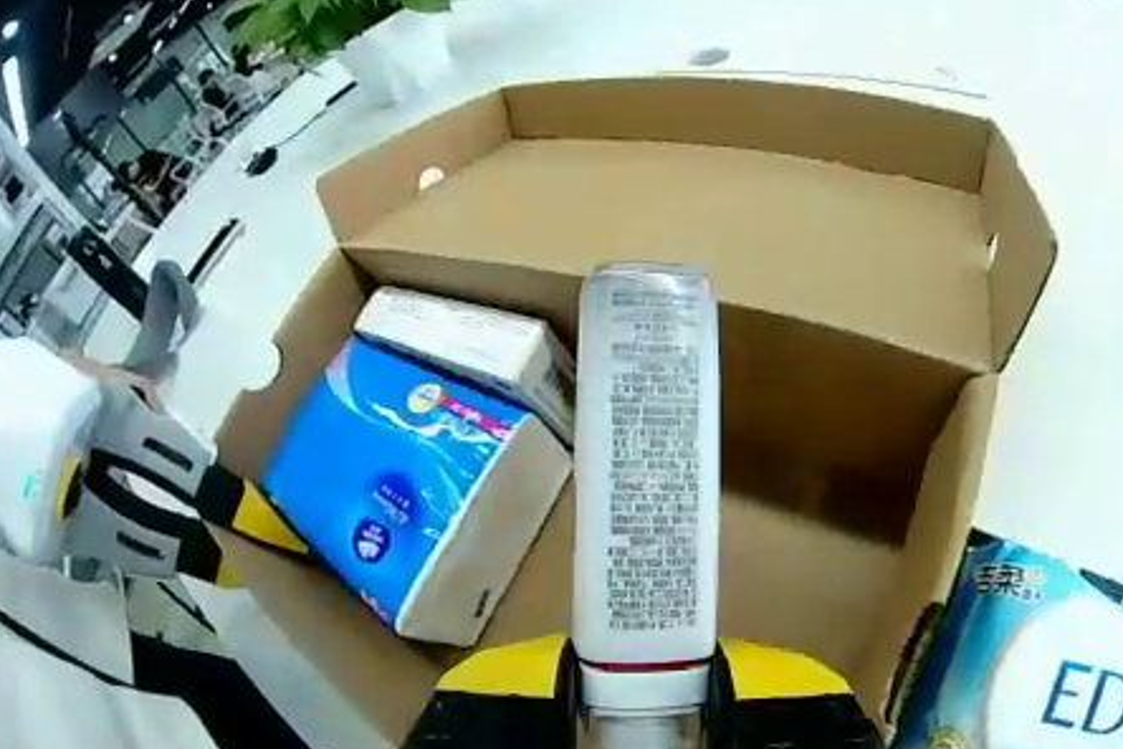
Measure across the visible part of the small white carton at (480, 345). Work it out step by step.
Physical size: about 3.1 cm
Endpoints: (465, 377), (499, 309)
Size in pixels = sqrt((499 - 465)^2 + (377 - 309)^2) = 76 px
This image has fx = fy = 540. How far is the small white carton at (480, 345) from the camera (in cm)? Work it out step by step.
Distance = focal length * physical size / size in pixels = 540 * 3.1 / 76 = 22.0 cm
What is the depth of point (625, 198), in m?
0.223
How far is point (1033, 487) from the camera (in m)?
0.174
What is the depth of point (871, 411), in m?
0.156
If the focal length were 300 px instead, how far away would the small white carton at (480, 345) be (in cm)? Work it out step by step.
Distance = focal length * physical size / size in pixels = 300 * 3.1 / 76 = 12.2 cm
